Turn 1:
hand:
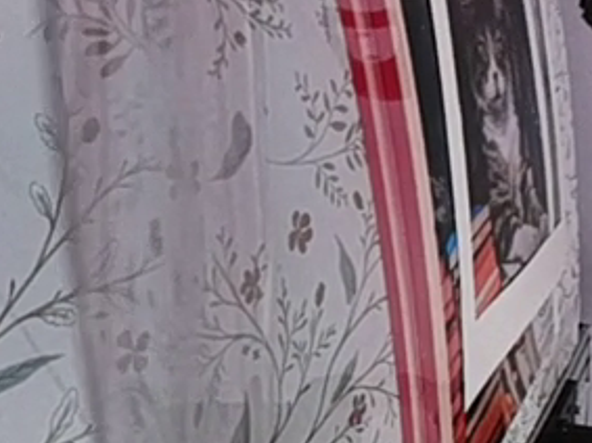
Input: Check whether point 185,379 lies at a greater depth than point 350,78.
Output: No
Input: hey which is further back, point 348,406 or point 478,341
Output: Point 478,341
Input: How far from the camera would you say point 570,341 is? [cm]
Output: 71.8 centimetres
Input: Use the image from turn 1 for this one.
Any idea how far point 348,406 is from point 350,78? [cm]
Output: 14.3 centimetres
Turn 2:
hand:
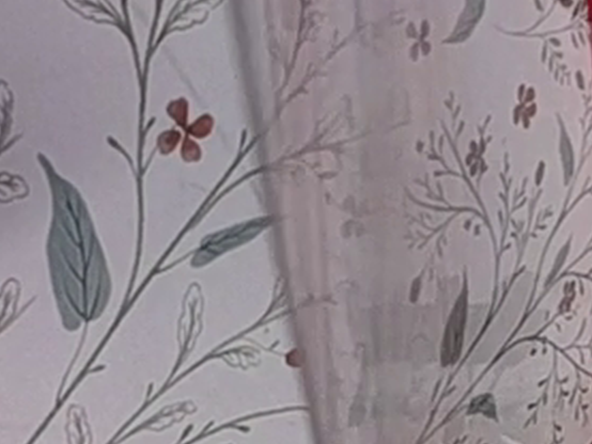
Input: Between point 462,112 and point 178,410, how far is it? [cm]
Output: 12.7 centimetres
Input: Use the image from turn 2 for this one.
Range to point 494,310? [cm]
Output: 25.7 centimetres
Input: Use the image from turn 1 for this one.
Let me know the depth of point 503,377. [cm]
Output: 48.8 centimetres
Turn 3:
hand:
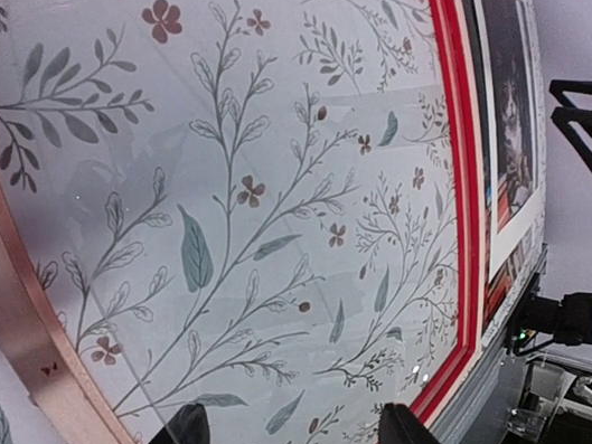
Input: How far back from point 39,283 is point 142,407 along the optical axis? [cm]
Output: 3.0 centimetres
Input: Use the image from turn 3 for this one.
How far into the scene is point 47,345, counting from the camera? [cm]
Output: 9.1 centimetres
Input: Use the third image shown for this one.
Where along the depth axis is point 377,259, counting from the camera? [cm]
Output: 23.5 centimetres
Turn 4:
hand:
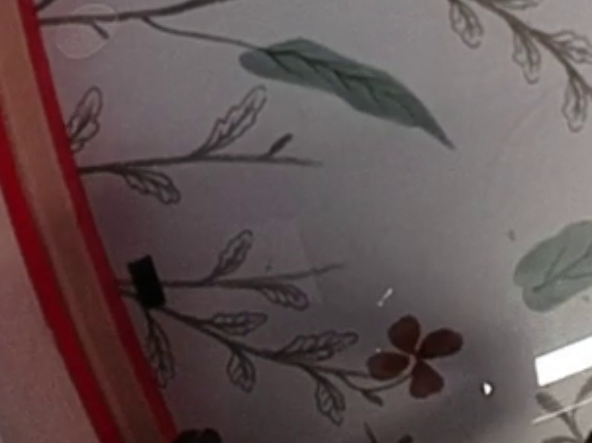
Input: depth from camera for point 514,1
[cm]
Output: 9.9 centimetres
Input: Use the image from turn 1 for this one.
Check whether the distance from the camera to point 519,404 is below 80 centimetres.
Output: Yes
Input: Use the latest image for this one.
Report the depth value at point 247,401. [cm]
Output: 11.2 centimetres
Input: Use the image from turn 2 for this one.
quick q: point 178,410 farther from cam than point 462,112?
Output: No
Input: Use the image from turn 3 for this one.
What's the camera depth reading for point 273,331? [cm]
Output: 18.0 centimetres
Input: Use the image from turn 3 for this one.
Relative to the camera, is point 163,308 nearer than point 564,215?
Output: Yes
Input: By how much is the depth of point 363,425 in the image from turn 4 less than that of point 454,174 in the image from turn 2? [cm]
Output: 11.3 centimetres
